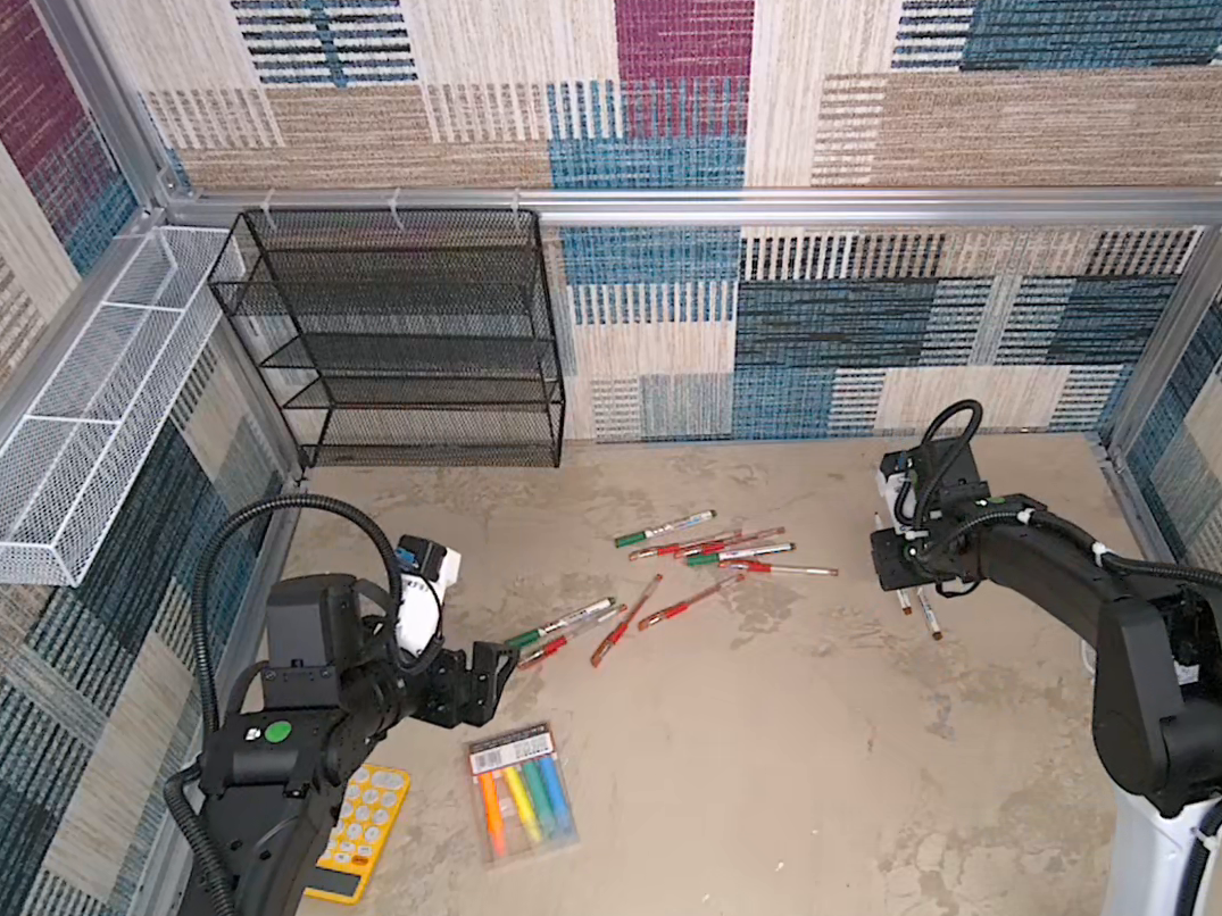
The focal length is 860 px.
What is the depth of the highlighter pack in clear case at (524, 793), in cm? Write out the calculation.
Actual size ~ 9.8 cm
Endpoints: (477, 801), (572, 785)
Size in pixels = sqrt((572 - 477)**2 + (801 - 785)**2) = 96 px
Distance = focal length * actual size / size in pixels = 860 * 9.8 / 96 = 87.8 cm
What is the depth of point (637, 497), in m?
1.170
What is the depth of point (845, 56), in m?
0.850
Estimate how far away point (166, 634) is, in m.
0.962
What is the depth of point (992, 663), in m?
1.001
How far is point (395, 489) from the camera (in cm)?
118.6
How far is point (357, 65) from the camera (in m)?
0.848
